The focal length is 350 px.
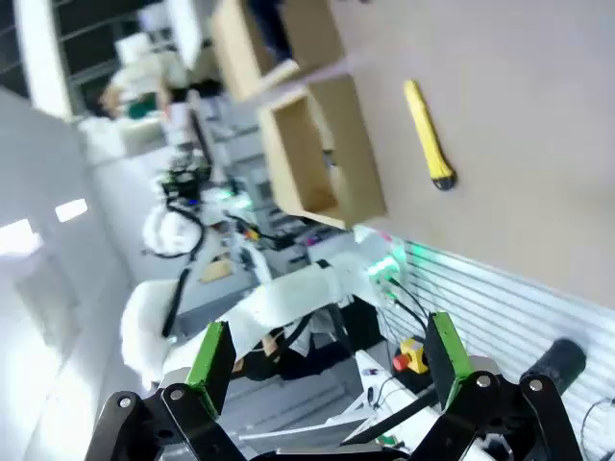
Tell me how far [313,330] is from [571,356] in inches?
98.86

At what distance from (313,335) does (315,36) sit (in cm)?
270.8

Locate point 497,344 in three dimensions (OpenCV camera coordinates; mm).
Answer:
(394, 222, 633)

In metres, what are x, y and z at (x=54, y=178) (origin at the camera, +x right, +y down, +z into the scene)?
(-3.037, -0.715, 3.387)

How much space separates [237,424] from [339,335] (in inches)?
85.65

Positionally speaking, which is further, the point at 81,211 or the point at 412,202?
the point at 81,211

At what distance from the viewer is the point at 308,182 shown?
72.7 centimetres

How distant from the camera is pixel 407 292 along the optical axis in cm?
87.0

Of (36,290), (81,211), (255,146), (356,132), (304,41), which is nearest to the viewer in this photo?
(304,41)

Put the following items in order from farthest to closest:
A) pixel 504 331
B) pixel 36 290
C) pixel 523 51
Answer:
1. pixel 36 290
2. pixel 504 331
3. pixel 523 51

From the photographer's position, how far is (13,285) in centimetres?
187.5

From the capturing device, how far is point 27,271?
2.14m

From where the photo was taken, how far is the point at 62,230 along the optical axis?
318.4 centimetres

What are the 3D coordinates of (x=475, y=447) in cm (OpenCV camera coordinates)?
(38.6, 48.3, 64.2)

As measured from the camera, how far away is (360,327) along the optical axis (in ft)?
7.69

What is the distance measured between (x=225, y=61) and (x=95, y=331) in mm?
3228

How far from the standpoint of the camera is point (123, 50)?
412.9cm

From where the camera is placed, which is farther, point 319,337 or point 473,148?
point 319,337

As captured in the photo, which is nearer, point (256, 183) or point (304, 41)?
point (304, 41)

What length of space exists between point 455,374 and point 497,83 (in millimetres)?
317

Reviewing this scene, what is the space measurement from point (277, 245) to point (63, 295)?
2115 millimetres

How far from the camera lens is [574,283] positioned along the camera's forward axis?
293 mm

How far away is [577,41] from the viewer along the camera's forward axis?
0.20 m
